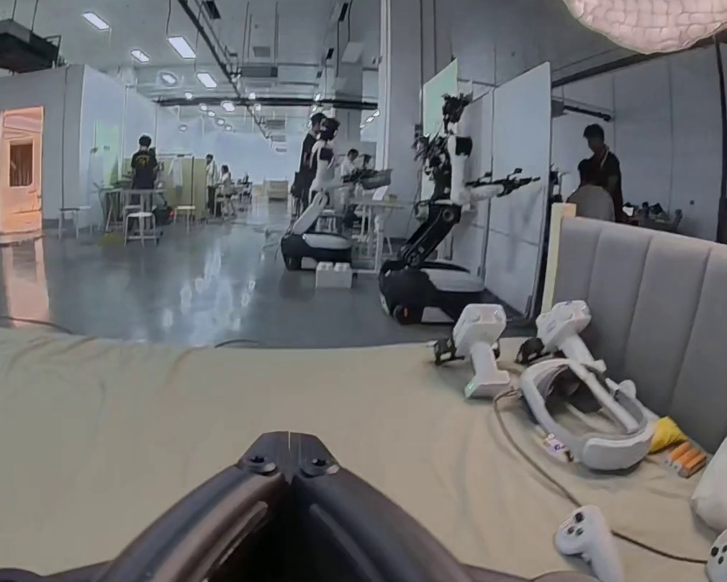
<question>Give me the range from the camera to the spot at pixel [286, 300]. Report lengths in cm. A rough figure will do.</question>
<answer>It's roughly 314 cm from the lens.</answer>
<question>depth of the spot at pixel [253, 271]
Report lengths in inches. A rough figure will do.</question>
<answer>It's about 157 in away.</answer>
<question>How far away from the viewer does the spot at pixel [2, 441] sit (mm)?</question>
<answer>The camera is 444 mm from the spot at pixel [2, 441].</answer>
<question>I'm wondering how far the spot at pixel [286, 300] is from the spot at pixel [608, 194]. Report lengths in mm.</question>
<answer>Best guess: 2845 mm.</answer>
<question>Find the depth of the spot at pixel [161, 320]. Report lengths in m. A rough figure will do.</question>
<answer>Around 2.53 m.</answer>
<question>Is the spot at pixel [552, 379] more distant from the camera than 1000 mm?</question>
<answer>No</answer>
